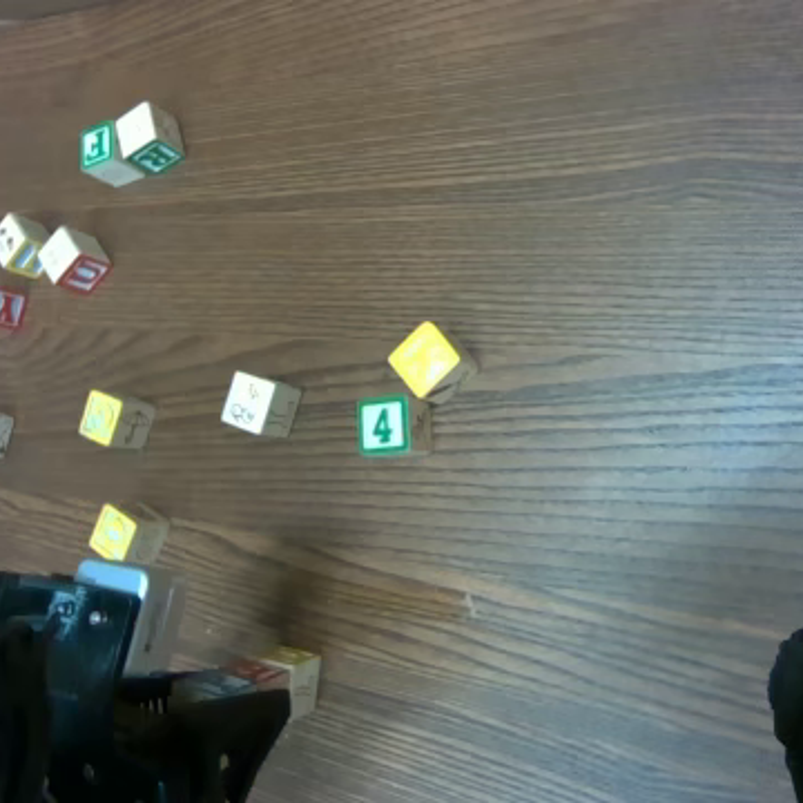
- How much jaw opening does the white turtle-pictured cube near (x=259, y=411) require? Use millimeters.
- about 39 mm
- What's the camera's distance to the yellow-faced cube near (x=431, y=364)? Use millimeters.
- about 369 mm
